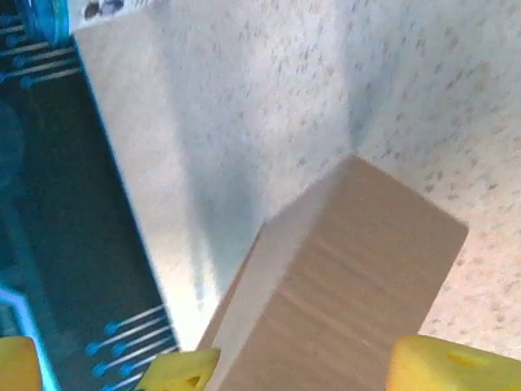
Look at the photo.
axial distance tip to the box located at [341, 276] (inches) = 1.8
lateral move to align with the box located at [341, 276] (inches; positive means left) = -1.4
